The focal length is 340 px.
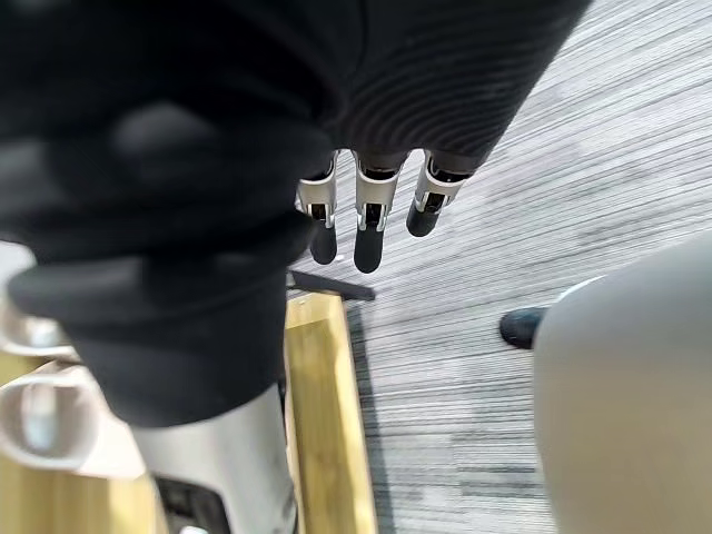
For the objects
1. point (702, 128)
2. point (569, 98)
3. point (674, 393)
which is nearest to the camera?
point (674, 393)

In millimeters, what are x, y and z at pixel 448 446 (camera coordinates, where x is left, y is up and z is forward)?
(-177, -286, 577)

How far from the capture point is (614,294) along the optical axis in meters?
0.166

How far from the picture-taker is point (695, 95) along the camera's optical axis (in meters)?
0.440

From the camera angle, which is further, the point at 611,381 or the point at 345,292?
the point at 345,292

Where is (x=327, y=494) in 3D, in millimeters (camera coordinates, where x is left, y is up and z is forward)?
(33, -371, 583)

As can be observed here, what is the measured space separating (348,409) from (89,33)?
1.979 feet

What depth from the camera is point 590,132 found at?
50.7 centimetres

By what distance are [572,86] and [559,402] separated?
0.573 m

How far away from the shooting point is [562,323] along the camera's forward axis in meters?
0.177

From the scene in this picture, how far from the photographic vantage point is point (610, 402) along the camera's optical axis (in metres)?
0.155

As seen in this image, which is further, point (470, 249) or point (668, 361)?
point (470, 249)

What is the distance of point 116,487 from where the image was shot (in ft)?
1.074

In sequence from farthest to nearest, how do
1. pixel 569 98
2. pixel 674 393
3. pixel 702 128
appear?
1. pixel 569 98
2. pixel 702 128
3. pixel 674 393

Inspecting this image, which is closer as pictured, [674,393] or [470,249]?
[674,393]

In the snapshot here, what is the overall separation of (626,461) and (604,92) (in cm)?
57.5

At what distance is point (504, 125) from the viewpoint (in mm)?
87

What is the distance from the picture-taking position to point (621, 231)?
0.475 meters

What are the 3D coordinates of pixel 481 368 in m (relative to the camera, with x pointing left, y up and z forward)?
(-0.226, -0.147, 0.561)

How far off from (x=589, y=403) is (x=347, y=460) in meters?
0.491

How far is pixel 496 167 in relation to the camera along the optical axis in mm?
579

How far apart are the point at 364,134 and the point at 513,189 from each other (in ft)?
1.863

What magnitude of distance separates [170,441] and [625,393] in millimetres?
186
